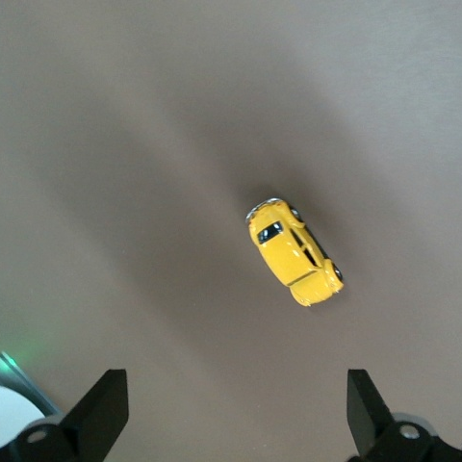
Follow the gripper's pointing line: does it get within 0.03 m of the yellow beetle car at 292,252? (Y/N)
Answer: N.
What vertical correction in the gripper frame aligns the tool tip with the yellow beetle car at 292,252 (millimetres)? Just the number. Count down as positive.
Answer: -34
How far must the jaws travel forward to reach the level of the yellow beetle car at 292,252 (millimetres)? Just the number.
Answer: 157
